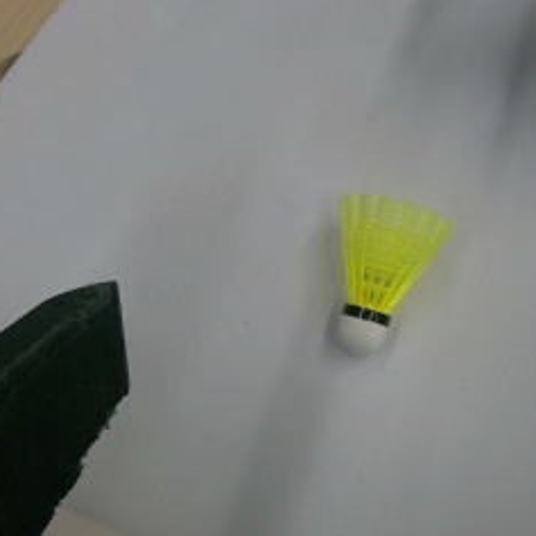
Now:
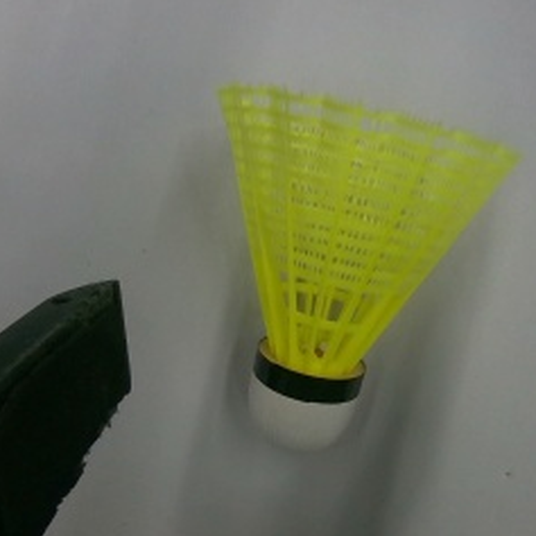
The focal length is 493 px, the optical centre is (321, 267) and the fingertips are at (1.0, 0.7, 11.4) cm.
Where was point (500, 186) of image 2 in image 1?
[449, 238]
